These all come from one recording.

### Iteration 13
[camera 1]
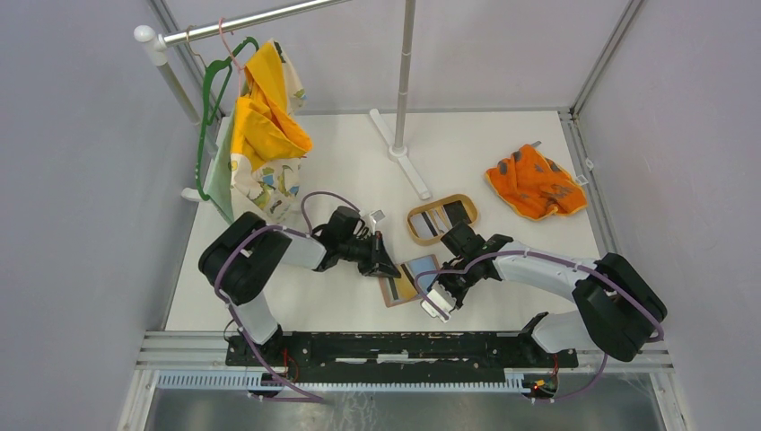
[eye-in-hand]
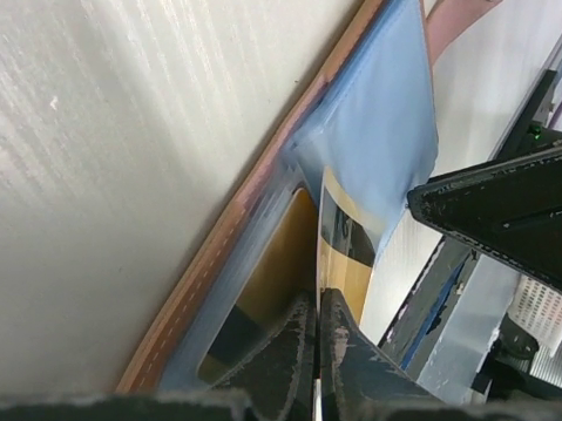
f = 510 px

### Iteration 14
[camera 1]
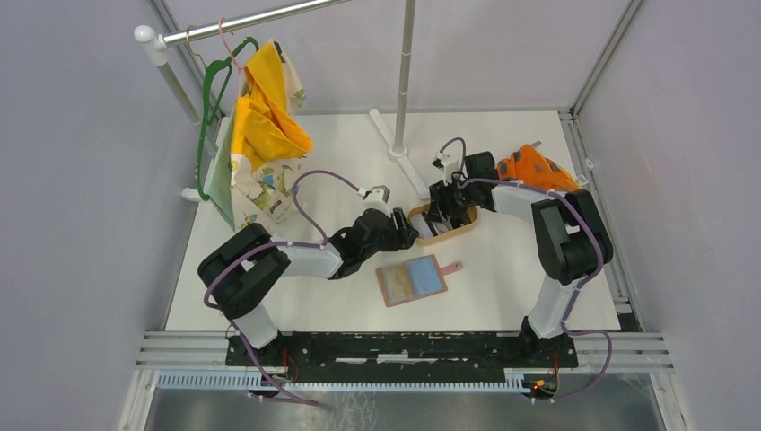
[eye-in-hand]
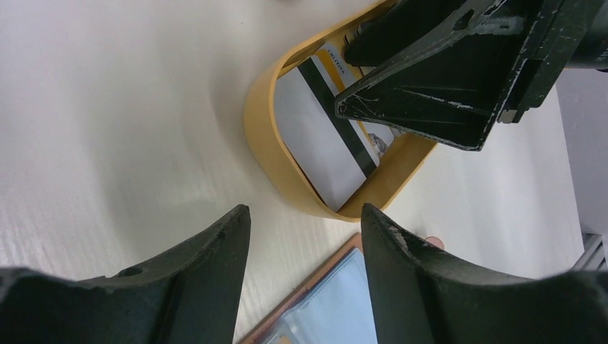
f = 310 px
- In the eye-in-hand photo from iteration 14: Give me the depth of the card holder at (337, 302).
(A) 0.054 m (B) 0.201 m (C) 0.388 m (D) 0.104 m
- B
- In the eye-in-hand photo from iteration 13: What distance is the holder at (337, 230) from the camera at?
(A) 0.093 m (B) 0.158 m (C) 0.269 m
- B
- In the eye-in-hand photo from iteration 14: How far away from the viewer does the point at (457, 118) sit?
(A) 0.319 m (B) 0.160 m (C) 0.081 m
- B
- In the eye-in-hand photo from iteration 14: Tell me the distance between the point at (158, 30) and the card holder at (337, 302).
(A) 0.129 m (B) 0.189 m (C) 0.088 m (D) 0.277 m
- B
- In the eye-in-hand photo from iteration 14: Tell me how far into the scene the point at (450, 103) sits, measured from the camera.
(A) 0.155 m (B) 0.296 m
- A
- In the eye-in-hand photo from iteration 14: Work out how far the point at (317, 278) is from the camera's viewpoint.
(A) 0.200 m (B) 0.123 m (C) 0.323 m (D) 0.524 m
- A
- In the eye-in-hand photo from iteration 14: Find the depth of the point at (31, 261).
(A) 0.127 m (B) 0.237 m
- A
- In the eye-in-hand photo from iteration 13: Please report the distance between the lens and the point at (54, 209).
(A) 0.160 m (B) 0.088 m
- B
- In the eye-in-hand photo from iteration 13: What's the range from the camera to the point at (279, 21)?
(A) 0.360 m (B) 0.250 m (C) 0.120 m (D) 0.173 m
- C
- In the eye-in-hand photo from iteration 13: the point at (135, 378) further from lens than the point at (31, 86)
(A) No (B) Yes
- B
